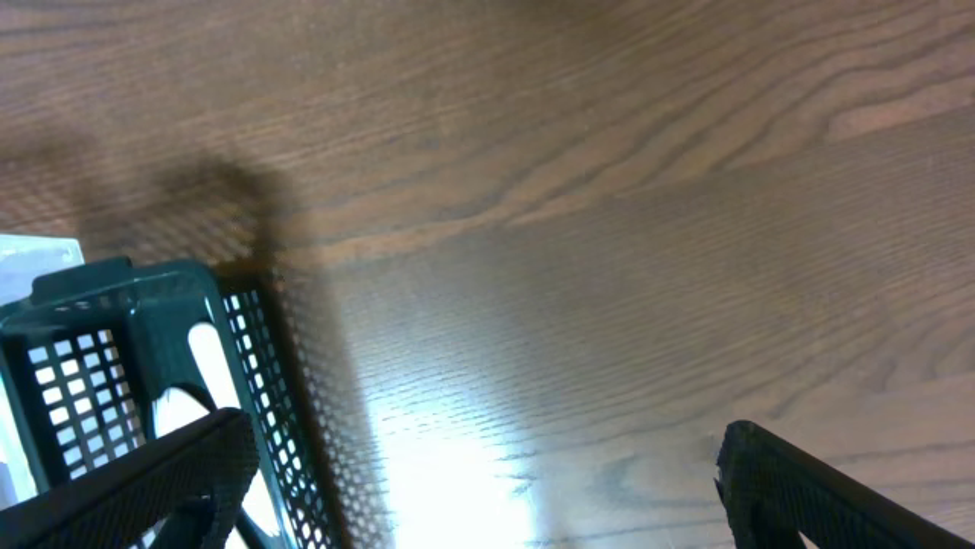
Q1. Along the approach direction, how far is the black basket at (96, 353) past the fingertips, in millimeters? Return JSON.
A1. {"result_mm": 192}

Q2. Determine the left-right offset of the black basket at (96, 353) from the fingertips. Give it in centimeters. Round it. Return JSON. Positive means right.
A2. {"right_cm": -25}

